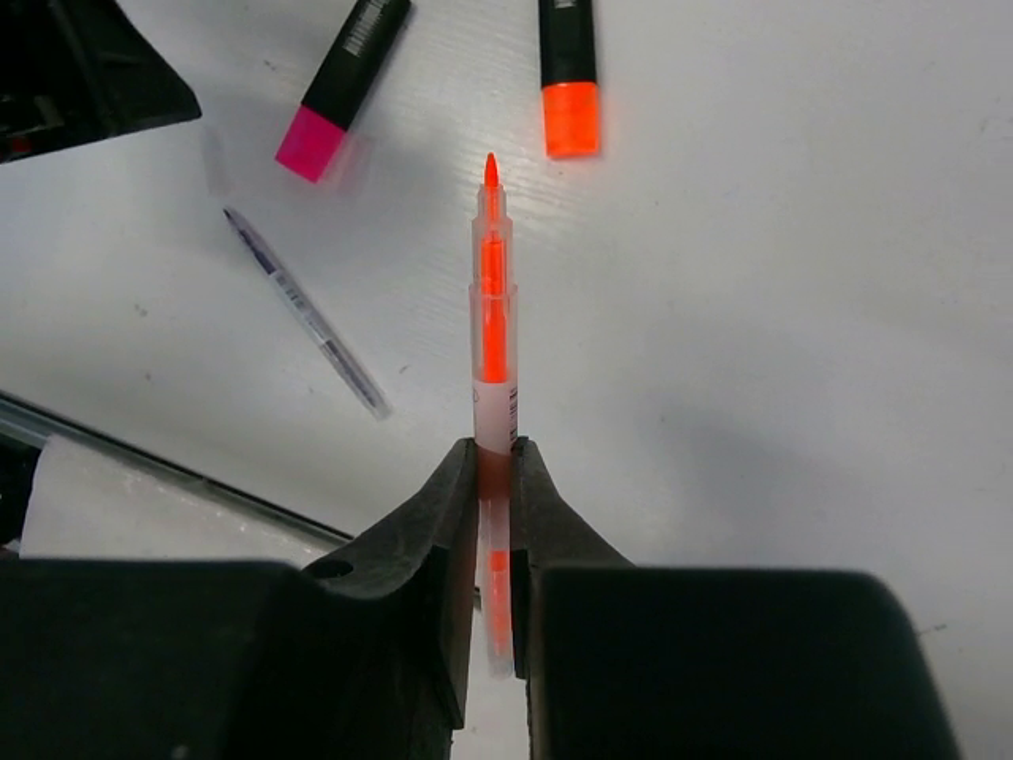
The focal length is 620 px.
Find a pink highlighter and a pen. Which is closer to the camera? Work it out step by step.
Pink highlighter: at (339, 87), depth ≈ 31.3 cm
Pen: at (336, 352), depth ≈ 35.1 cm
Depths: 31.3 < 35.1
Closer: pink highlighter
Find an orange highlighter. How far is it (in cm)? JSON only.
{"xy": [494, 292], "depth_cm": 13.4}
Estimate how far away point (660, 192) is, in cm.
31.6
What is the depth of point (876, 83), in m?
0.294
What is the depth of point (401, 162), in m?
0.330
